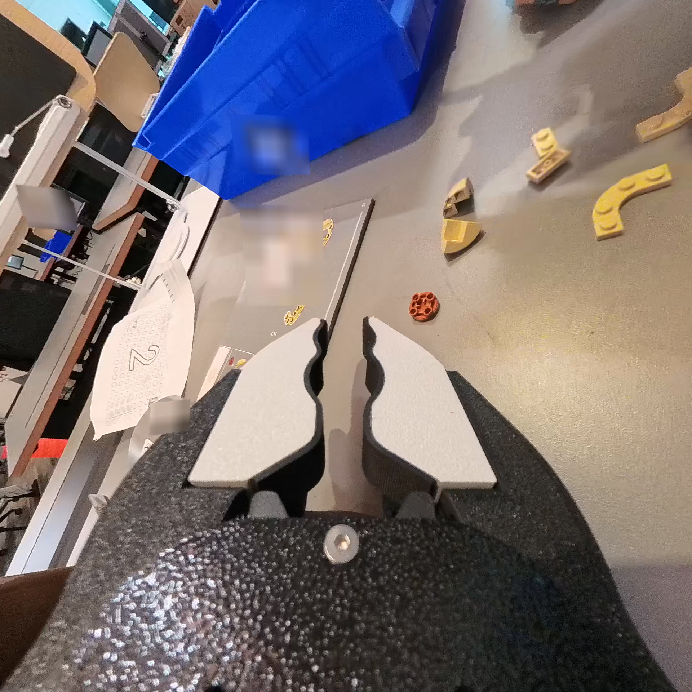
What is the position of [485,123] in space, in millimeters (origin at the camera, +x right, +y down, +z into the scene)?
(83, -133, 173)

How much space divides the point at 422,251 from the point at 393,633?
6.48 inches

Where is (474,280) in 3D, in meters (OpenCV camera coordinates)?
(0.064, -0.032, 0.145)

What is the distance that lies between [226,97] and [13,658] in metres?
0.493

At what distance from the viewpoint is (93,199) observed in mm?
1897

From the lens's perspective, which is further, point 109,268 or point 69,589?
point 109,268

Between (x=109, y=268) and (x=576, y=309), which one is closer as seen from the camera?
(x=576, y=309)

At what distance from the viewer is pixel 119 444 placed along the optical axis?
32.7 centimetres

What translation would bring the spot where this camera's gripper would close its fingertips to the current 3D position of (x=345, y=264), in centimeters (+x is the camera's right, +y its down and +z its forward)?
(0.1, -4.5, 5.6)

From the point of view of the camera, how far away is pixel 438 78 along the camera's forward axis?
21.1 cm

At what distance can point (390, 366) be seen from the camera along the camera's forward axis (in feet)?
0.315

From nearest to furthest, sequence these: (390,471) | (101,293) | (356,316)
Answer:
(390,471) → (356,316) → (101,293)

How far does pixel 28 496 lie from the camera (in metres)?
3.055

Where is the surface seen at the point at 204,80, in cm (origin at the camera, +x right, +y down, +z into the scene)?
(-10.6, -20.0, 21.9)

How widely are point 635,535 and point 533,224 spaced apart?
0.409 ft

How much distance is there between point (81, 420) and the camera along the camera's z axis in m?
0.435

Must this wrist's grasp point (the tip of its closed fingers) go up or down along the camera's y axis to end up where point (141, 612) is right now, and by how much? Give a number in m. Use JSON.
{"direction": "down", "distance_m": 0.049}

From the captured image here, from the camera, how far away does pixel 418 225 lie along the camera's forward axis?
0.177m

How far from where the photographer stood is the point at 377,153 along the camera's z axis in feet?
0.737

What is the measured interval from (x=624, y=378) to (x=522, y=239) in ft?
0.240

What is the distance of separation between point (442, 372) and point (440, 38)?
0.927 ft

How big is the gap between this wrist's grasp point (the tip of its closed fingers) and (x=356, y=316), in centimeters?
4.1

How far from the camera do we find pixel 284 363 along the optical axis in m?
0.097

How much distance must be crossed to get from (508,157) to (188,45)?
0.411m

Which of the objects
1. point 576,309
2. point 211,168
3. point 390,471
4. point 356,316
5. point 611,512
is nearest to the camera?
point 390,471

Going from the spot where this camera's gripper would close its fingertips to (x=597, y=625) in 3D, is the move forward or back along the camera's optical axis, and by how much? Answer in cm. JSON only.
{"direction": "back", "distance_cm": 9.9}

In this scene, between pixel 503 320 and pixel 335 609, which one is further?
pixel 503 320
